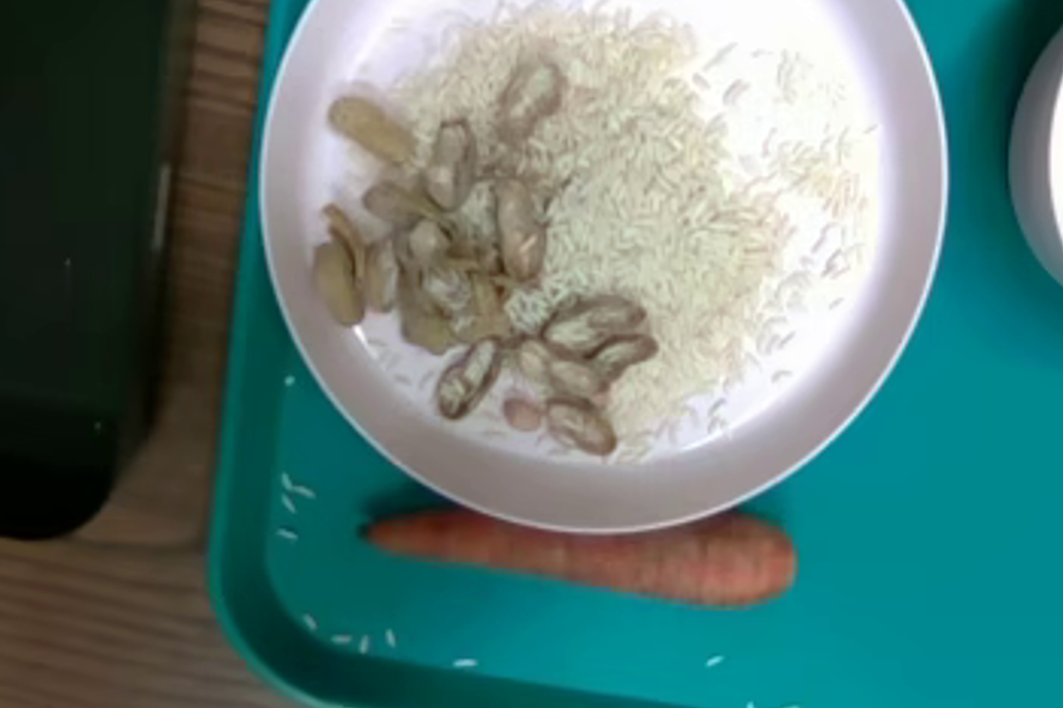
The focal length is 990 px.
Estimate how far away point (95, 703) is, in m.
0.323
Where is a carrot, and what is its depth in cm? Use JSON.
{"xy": [715, 563], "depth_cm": 28.5}
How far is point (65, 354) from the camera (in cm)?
29.4
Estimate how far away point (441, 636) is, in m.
0.316
